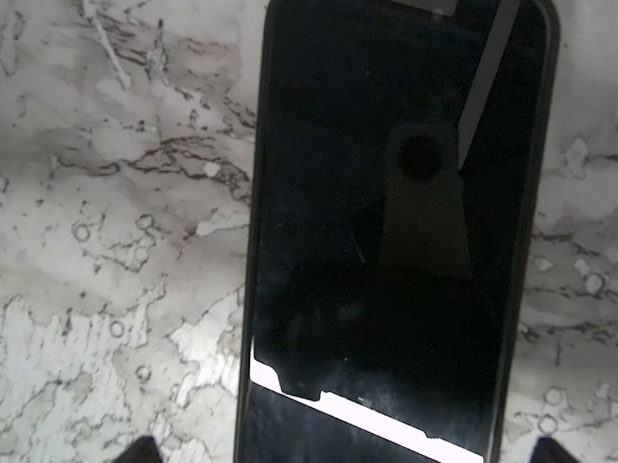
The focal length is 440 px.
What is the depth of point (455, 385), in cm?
12.4
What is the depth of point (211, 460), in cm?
14.3
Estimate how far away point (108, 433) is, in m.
0.147
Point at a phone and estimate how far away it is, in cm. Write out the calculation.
Pixel: (407, 68)
Edge pixels: (249, 247), (522, 279)
Apparent size = √((522 − 249)² + (279 − 247)²) = 275 px
Physical size ≈ 7.7 cm
Distance from the camera = focal length × physical size / apparent size = 440 × 7.7 / 275 = 12.3 cm
